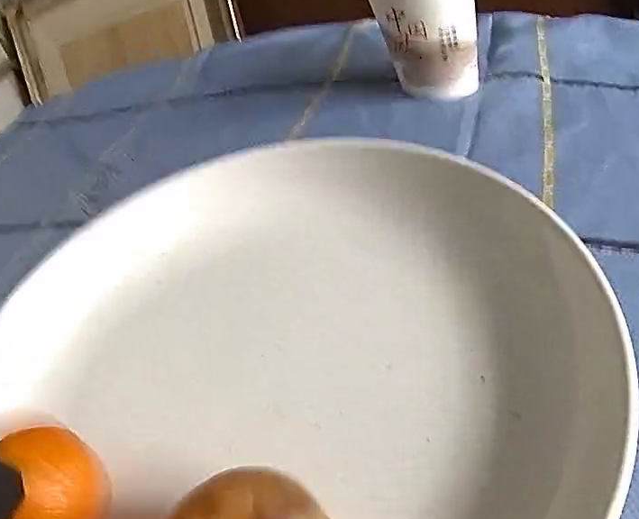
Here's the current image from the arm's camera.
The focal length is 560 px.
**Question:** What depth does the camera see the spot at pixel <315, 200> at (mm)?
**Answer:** Close to 260 mm.

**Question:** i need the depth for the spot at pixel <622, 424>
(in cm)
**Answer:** About 12.8 cm from the camera.

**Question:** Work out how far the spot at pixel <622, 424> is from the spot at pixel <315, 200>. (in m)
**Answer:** roughly 0.170 m

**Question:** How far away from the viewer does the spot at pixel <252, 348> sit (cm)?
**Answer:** That's 22.2 cm.

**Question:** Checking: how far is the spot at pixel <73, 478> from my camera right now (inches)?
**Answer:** 6.0 in.

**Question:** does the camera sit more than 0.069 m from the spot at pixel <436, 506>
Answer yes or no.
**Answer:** yes

